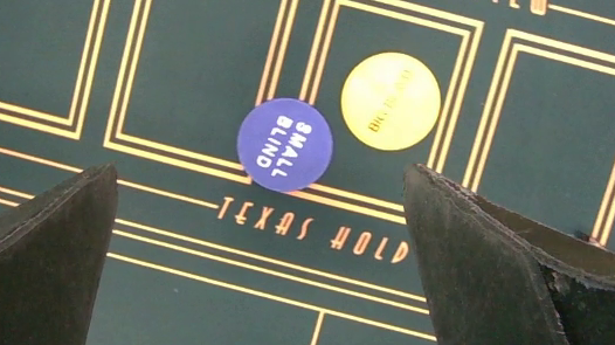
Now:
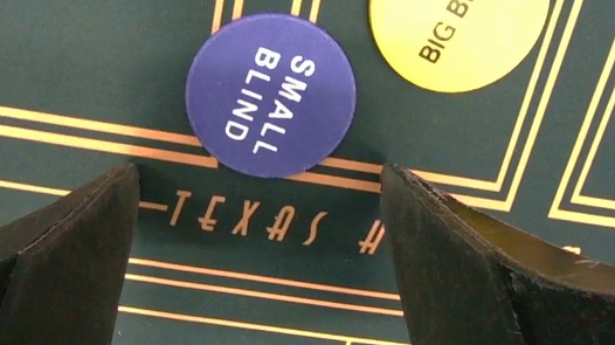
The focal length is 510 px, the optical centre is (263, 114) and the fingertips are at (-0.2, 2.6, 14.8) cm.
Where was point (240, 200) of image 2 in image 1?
[261, 206]
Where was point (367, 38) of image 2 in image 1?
[339, 116]
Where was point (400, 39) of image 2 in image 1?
[357, 118]
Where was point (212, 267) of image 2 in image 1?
[239, 248]
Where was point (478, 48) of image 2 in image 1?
[401, 125]
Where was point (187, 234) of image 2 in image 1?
[227, 225]
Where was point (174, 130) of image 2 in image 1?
[228, 159]
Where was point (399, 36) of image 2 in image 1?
[357, 116]
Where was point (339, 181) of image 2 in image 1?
[320, 199]
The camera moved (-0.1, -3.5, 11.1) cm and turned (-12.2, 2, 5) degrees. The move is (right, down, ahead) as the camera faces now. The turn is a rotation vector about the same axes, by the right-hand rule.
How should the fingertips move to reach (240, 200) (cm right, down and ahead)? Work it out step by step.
Match in image 1: (261, 206)
Lens distortion: small
With the camera's turn undone = (261, 206) rotated by (12.2, -2, -5) degrees = (247, 97)
Shift in y = 97 - 200 = -103 px
Pixels from centre = 97 - 114 = -17 px
Depth = (focal length × move down - pixels from centre × move ahead) / shift = (510 × (-3.5) - (-17) × 11.1) / (-103) = (-1785 - (-188.7)) / (-103) = -1596.3 / (-103) = 15.5 cm
Right of the camera = (x - centre x) × depth / focal length = (240 - 263) × 15.5 / 510 = -0.7 cm
Down from the camera = (y - centre y) × depth / focal length = (200 - 114) × 15.5 / 510 = 2.6 cm
From the fingertips = (right, down, depth) - fingertips = (-0.7, 2.6, 15.5) - (-0.2, 2.6, 14.8) = (-0.5, 0.0, 0.7) cm
Is that point where the fingertips would close? yes
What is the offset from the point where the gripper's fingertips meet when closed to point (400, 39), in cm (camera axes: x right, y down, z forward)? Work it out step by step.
Match in image 1: (357, 118)
Lens distortion: small
With the camera's turn undone = (357, 118) rotated by (12.2, -2, -5) degrees = (336, 1)
Shift in x = 336 - 400 = -64 px
Pixels from centre = 336 - 263 = 73 px
Depth = (focal length × move right - pixels from centre × move ahead) / shift = (510 × (-0.1) - 73 × 11.1) / (-64) = (-51 - 810.3) / (-64) = -861.3 / (-64) = 13.5 cm
Right of the camera = (x - centre x) × depth / focal length = (400 - 263) × 13.5 / 510 = 3.6 cm
Down from the camera = (y - centre y) × depth / focal length = (39 - 114) × 13.5 / 510 = -2.0 cm
From the fingertips = (right, down, depth) - fingertips = (3.6, -2.0, 13.5) - (-0.2, 2.6, 14.8) = (3.8, -4.6, -1.3) cm
Is that point where the fingertips would close? no
